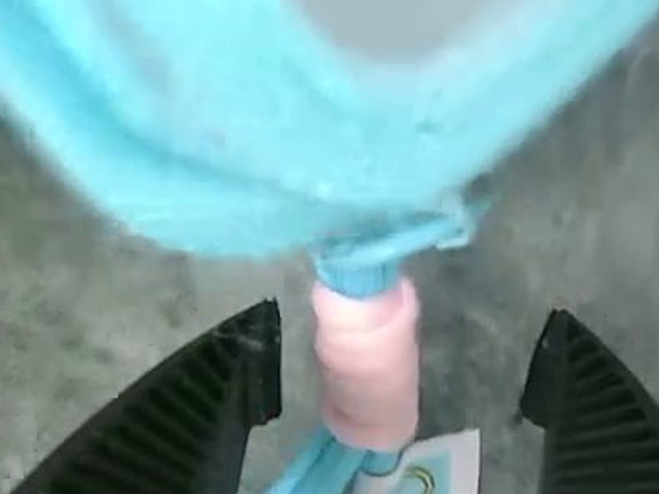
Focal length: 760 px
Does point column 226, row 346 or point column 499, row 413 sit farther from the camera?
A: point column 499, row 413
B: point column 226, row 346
A: point column 499, row 413
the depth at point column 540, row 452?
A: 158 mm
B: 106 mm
A: 158 mm
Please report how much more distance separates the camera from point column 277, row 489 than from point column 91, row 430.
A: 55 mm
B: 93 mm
A: 55 mm
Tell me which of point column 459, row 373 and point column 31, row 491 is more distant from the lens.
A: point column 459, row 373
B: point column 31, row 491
A: point column 459, row 373
